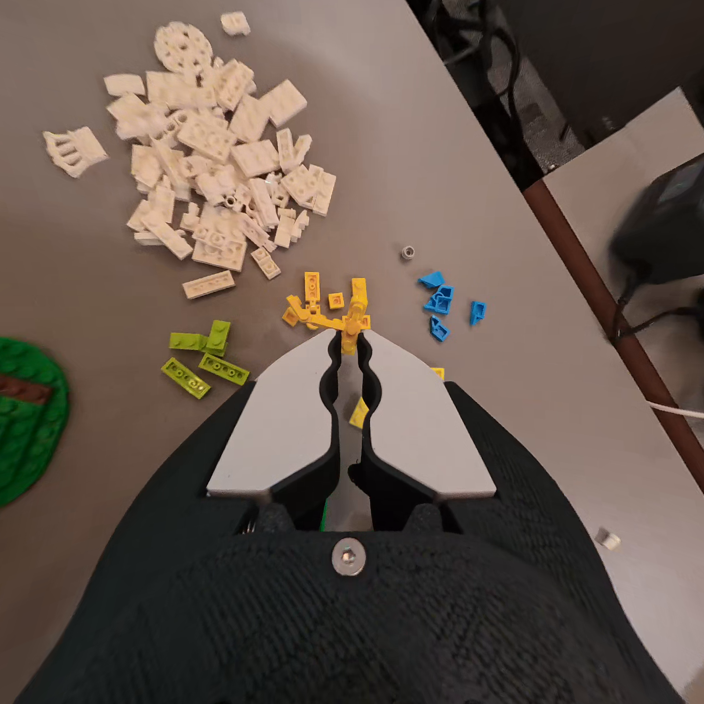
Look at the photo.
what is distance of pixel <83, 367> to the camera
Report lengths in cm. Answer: Around 14.4 centimeters
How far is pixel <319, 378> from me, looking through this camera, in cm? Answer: Around 9.7 centimeters
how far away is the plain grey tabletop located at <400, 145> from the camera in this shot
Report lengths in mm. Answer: Around 184 millimeters
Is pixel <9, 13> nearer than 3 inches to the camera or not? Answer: No
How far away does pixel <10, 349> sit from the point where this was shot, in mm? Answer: Around 136 millimeters
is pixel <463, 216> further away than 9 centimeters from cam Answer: Yes
